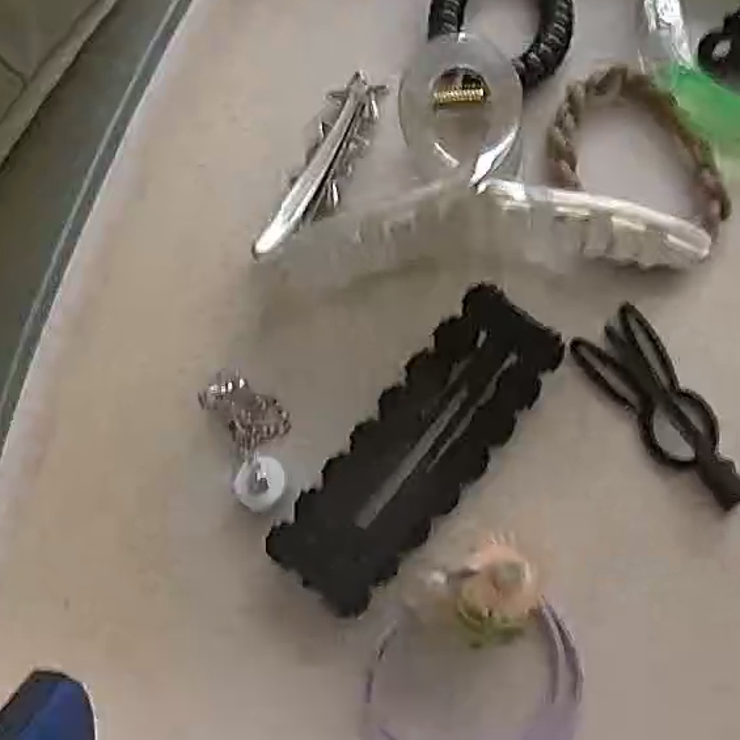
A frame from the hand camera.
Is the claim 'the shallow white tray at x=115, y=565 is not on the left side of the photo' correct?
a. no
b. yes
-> a. no
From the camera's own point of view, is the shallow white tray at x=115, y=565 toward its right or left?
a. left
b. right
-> a. left
